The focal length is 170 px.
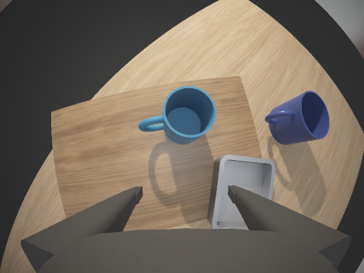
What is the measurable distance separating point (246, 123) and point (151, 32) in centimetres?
143.2

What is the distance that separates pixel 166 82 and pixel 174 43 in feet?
0.32

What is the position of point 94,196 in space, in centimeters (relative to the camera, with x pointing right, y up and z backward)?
(-15.6, -10.6, -25.7)

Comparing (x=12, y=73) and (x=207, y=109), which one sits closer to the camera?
(x=207, y=109)

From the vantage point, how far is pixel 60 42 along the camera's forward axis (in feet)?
3.97

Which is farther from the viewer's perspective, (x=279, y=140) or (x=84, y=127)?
(x=279, y=140)

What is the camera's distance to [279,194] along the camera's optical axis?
0.961ft

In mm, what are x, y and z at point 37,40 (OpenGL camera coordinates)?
(-1673, 1112, -1188)

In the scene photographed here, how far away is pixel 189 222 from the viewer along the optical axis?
10.54 inches

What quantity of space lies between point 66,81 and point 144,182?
1.41 metres

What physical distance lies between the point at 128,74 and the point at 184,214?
280 millimetres

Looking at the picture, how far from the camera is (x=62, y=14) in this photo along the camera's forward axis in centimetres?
126.5

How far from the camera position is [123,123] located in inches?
11.08

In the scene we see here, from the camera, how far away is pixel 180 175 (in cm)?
27.9

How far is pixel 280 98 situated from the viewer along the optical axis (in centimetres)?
32.6

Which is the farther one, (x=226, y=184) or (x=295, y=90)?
(x=295, y=90)

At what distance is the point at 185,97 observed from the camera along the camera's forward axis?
24.4 centimetres
